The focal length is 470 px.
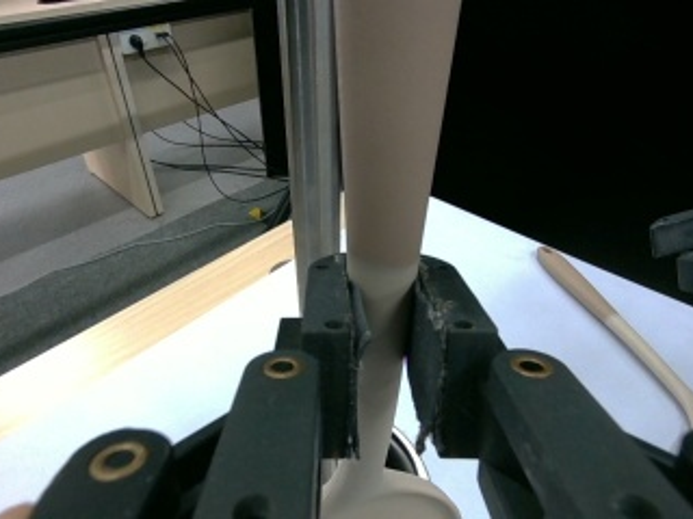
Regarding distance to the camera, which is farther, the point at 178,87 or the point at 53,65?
the point at 178,87

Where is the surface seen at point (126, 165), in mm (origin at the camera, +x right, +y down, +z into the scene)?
(-807, -346, 1707)

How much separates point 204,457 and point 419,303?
0.047 m

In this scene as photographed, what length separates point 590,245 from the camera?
1.181m

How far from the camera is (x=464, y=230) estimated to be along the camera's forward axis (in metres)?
0.583

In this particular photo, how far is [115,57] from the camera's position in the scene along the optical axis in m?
1.393

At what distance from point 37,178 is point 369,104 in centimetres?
239.4

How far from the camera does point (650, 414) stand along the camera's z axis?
38.1 cm

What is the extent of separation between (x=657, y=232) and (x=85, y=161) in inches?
91.45

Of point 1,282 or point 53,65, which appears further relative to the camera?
point 1,282

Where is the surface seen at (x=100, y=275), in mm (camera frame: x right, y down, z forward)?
(-801, 53, 1513)

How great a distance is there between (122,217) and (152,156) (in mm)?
432

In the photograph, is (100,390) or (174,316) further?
(174,316)

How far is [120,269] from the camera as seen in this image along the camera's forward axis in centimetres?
154.1

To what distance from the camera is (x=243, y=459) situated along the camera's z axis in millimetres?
53

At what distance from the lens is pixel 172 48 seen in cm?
147.3

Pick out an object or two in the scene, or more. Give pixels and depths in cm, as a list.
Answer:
- beige handle (382, 217): 8.1 cm

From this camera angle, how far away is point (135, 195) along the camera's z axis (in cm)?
178.8
